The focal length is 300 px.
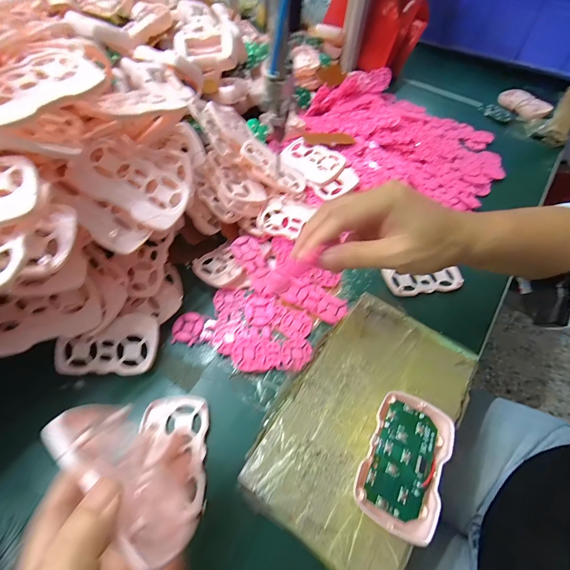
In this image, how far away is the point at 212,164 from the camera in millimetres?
361

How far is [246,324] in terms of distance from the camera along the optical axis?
30.8 centimetres

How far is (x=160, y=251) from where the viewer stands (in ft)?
1.03

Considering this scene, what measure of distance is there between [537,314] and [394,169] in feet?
0.83

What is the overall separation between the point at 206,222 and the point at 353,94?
38.0 centimetres

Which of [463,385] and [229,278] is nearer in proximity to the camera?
[463,385]

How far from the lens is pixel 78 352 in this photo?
0.28 meters

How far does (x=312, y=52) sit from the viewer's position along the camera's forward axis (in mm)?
537

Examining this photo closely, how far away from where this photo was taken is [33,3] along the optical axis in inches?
11.47

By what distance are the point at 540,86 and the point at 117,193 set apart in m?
0.85

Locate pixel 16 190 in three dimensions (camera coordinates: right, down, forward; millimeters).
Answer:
(-166, -58, 187)

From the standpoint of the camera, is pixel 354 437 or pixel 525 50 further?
pixel 525 50

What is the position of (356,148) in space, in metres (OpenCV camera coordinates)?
(0.101, -0.195, 0.432)

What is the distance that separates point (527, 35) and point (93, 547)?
40.00 inches

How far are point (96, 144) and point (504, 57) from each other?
89.7 centimetres

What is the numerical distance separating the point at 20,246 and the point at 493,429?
19.26 inches

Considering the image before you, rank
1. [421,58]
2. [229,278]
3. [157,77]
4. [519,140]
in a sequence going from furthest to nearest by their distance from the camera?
[421,58] > [519,140] > [157,77] > [229,278]

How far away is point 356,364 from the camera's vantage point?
272 millimetres

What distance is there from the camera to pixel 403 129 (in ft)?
1.58

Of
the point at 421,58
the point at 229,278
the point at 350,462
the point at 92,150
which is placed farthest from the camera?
the point at 421,58

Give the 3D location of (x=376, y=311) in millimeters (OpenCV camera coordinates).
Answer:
(91, 27, 304)

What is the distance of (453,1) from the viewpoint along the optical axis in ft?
2.12

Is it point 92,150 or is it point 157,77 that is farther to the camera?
point 157,77
